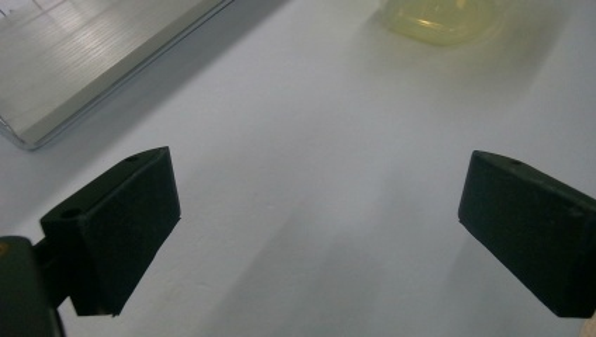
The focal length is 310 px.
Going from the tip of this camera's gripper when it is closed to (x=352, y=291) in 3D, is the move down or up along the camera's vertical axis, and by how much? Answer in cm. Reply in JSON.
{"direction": "down", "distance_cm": 4.2}

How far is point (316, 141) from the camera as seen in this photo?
16.2 cm

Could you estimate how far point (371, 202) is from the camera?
0.459 ft

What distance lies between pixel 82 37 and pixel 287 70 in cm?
15.7

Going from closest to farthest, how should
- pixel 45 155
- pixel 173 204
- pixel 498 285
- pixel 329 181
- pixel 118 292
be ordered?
pixel 118 292, pixel 173 204, pixel 498 285, pixel 329 181, pixel 45 155

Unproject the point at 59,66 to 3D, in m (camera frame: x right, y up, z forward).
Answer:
(-0.161, 0.069, 0.205)

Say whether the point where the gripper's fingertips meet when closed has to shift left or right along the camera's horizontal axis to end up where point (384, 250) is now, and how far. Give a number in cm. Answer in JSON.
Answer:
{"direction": "right", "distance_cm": 2.6}

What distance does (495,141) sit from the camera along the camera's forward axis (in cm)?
15.0

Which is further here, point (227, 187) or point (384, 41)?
point (384, 41)

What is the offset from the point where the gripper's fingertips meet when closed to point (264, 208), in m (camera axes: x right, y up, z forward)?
(-0.026, -0.013, 0.033)

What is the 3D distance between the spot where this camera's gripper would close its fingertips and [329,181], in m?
0.037

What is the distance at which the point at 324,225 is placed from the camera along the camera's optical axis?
0.137 metres

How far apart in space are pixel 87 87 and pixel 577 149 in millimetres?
271

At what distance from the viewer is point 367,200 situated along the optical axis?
5.55 inches

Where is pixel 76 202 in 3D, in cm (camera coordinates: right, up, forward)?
(-4.7, -0.8, 6.5)

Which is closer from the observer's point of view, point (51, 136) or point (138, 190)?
point (138, 190)

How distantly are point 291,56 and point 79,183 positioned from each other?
5.79 inches

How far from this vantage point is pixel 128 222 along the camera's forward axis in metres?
0.072

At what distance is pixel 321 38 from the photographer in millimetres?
206

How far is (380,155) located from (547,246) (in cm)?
9.3

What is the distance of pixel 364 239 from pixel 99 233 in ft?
0.327

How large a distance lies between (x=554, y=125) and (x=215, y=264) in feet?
0.579

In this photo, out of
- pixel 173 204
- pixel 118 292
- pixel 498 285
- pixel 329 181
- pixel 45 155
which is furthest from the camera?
pixel 45 155

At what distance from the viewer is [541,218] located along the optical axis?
0.065m

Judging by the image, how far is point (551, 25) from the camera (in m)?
0.186

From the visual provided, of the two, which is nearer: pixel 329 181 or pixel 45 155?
pixel 329 181

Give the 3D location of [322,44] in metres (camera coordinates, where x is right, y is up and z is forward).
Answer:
(0.017, 0.083, 0.203)
